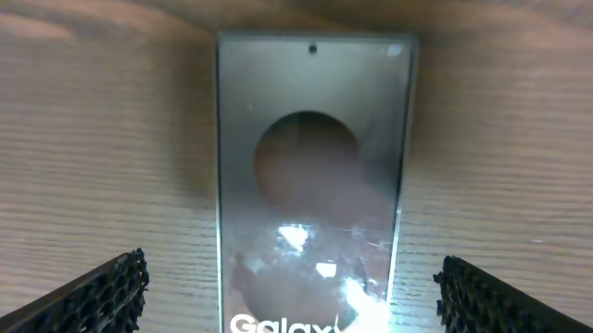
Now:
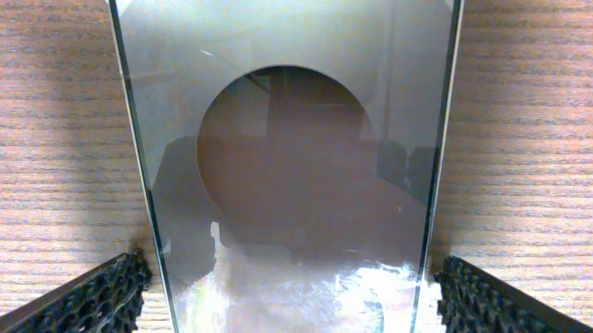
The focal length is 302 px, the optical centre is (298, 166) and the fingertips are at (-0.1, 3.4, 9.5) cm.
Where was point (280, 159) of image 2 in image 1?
[302, 169]
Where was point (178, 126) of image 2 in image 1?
[244, 143]
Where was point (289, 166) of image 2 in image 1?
[307, 173]
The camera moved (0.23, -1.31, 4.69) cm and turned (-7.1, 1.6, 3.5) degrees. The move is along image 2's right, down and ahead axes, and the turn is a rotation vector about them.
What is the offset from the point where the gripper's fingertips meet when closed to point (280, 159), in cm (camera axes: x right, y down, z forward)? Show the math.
Match in image 1: (302, 169)
Lens distortion: small
Corrected for the turn = (302, 169) rotated by (7.1, -1.6, -3.5) degrees = (293, 131)
Parallax in y = 131 - 159 = -28 px
Pixels from centre = 131 - 166 = -35 px
Depth = (focal length × move down - pixels from centre × move ahead) / parallax = (302 × (-1.31) - (-35) × 4.69) / (-28) = (-395.62 - (-164.15)) / (-28) = -231.47 / (-28) = 8.3 cm
Right of the camera = (x - centre x) × depth / focal length = (280 - 298) × 8.3 / 302 = -0.5 cm
Down from the camera = (y - centre y) × depth / focal length = (159 - 166) × 8.3 / 302 = -0.2 cm
From the fingertips = (right, down, depth) - fingertips = (-0.5, -0.2, 8.3) - (-0.1, 3.4, 9.5) = (-0.4, -3.6, -1.2) cm
Between the fingers? no
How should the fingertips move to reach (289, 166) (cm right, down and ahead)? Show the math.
Match in image 1: (307, 173)
Lens distortion: small
Corrected for the turn = (307, 173) rotated by (7.1, -1.6, -3.5) degrees = (298, 135)
Parallax in y = 135 - 166 = -31 px
Pixels from centre = 135 - 166 = -31 px
Depth = (focal length × move down - pixels from centre × move ahead) / parallax = (302 × (-1.31) - (-31) × 4.69) / (-31) = (-395.62 - (-145.39)) / (-31) = -250.23 / (-31) = 8.1 cm
Right of the camera = (x - centre x) × depth / focal length = (289 - 298) × 8.1 / 302 = -0.2 cm
Down from the camera = (y - centre y) × depth / focal length = (166 - 166) × 8.1 / 302 = 0.0 cm
From the fingertips = (right, down, depth) - fingertips = (-0.2, 0.0, 8.1) - (-0.1, 3.4, 9.5) = (-0.1, -3.4, -1.4) cm
Between the fingers? no
